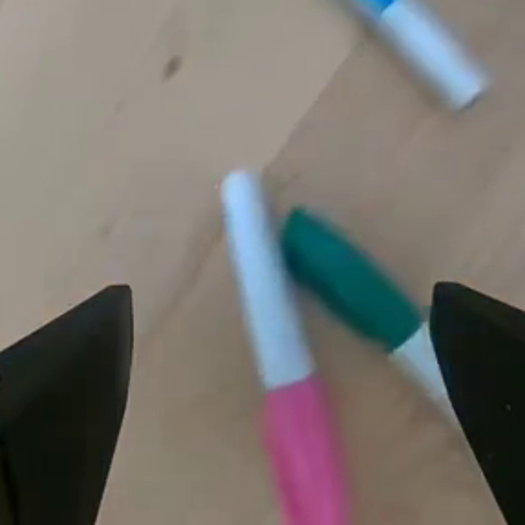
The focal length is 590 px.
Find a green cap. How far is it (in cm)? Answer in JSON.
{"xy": [333, 269], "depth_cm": 13.3}
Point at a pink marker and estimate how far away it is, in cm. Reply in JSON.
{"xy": [300, 439], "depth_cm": 13.3}
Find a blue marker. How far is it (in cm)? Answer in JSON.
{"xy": [407, 22], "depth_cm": 14.0}
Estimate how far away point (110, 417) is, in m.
0.092
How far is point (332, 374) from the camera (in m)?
0.139
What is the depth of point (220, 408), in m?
0.142
